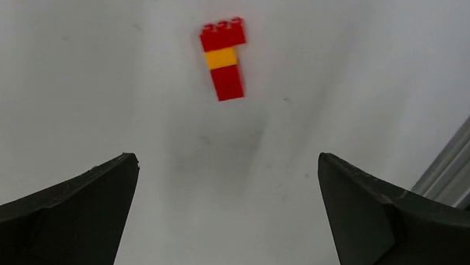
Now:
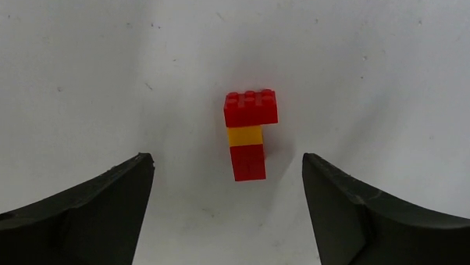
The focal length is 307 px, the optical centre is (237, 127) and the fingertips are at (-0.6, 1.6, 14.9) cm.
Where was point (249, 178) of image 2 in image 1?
[230, 97]
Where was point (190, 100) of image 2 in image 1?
[172, 33]
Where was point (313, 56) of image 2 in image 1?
out of view
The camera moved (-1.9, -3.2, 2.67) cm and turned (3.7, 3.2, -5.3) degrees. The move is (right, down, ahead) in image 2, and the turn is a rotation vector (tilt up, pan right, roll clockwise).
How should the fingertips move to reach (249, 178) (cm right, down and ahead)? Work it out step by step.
Match in image 1: (230, 97)
Lens distortion: small
With the camera's turn undone = (230, 97) rotated by (-3.7, -3.2, 5.3) degrees = (215, 116)
Disparity in y = 116 - 178 = -62 px
Pixels from centre = 116 - 127 = -11 px
Depth = (focal length * move down - pixels from centre * move ahead) / disparity = (307 * (-3.2) - (-11) * 2.67) / (-62) = (-982.4 - (-29.37)) / (-62) = -953.03 / (-62) = 15.4 cm
Right of the camera = (x - centre x) * depth / focal length = (249 - 237) * 15.4 / 307 = 0.6 cm
Down from the camera = (y - centre y) * depth / focal length = (178 - 127) * 15.4 / 307 = 2.6 cm
Offset = (right, down, depth) - fingertips = (0.6, 2.6, 15.4) - (-0.6, 1.6, 14.9) = (1.2, 1.0, 0.5) cm
If I closed now, would that point be between the fingertips? yes
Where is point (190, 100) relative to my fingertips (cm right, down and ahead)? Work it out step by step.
Match in image 1: (172, 33)
Lens distortion: small
With the camera's turn undone = (172, 33) rotated by (-3.7, -3.2, 5.3) degrees = (163, 47)
Disparity in y = 47 - 100 = -53 px
Pixels from centre = 47 - 127 = -80 px
Depth = (focal length * move down - pixels from centre * move ahead) / disparity = (307 * (-3.2) - (-80) * 2.67) / (-53) = (-982.4 - (-213.6)) / (-53) = -768.8 / (-53) = 14.5 cm
Right of the camera = (x - centre x) * depth / focal length = (190 - 237) * 14.5 / 307 = -2.2 cm
Down from the camera = (y - centre y) * depth / focal length = (100 - 127) * 14.5 / 307 = -1.3 cm
Offset = (right, down, depth) - fingertips = (-2.2, -1.3, 14.5) - (-0.6, 1.6, 14.9) = (-1.6, -2.9, -0.4) cm
If I closed now, would that point be between the fingertips? no
